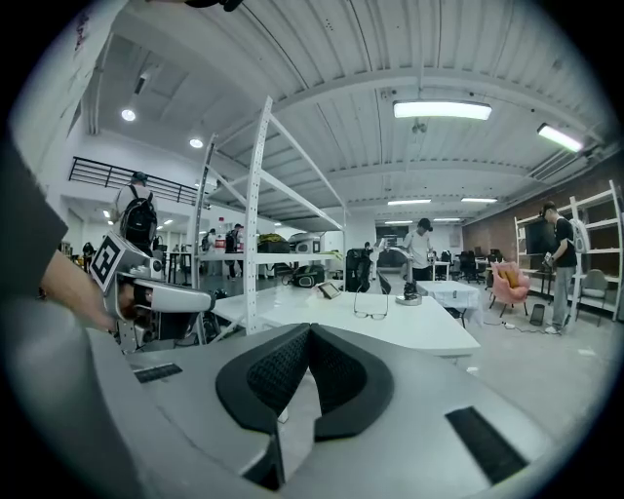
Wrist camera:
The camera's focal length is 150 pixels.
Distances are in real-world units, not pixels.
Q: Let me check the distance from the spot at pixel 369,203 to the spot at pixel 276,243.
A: Approximately 4.3 meters
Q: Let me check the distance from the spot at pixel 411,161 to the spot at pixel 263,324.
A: Approximately 3.6 meters
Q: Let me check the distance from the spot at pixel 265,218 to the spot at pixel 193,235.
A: Approximately 0.8 meters
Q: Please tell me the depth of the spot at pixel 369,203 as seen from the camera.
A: Approximately 4.7 meters
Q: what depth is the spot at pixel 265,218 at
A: Approximately 1.6 meters
